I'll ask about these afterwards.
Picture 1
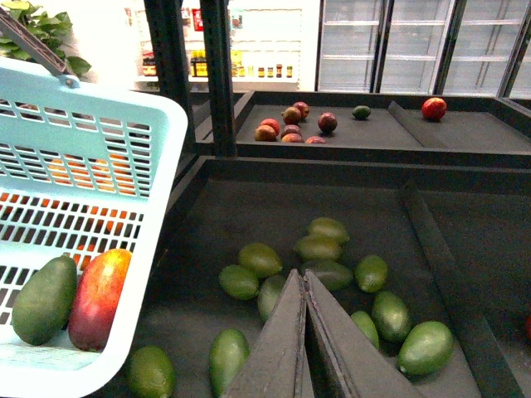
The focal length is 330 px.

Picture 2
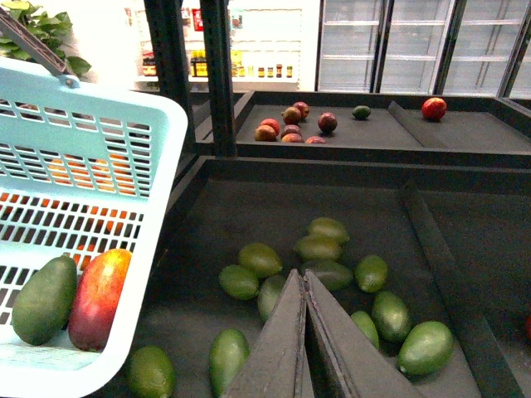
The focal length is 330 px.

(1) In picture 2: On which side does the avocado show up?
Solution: left
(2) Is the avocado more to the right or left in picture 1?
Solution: left
